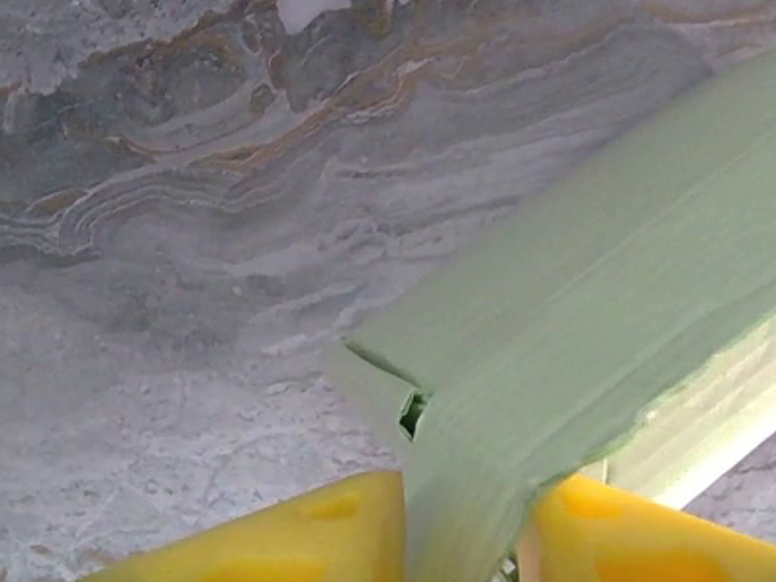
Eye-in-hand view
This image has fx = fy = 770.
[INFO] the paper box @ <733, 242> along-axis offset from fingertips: 0.029 meters
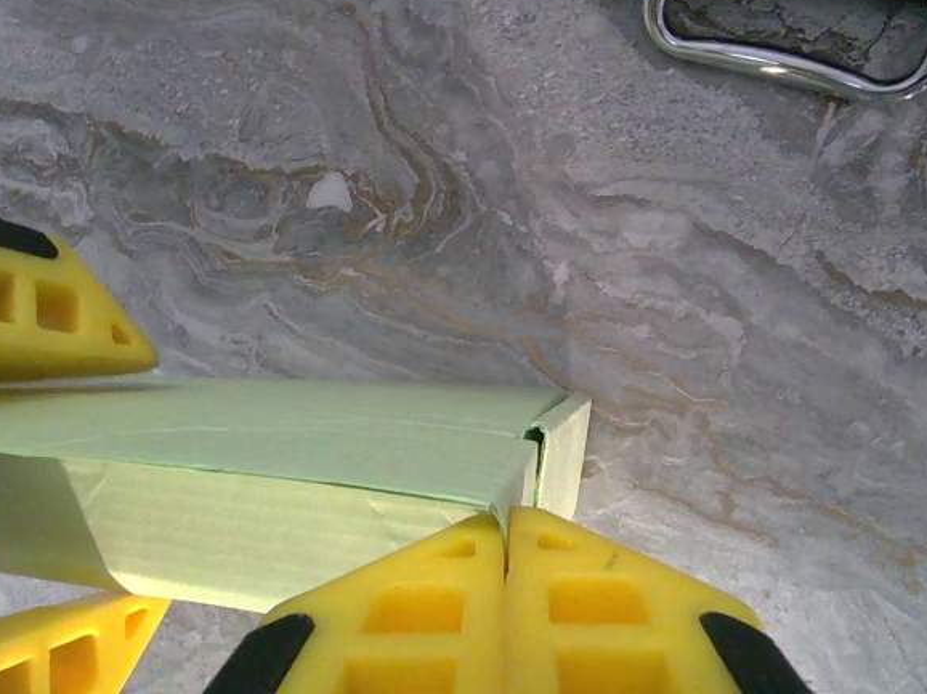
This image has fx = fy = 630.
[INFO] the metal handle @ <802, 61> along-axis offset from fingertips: 0.164 meters
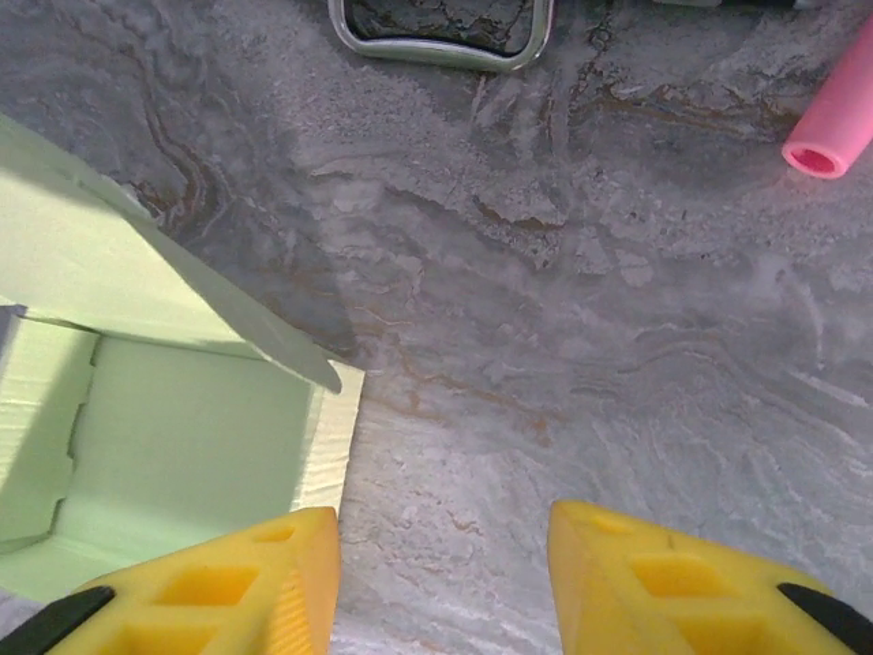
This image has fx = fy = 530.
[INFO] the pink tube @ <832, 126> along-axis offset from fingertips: 0.121 meters
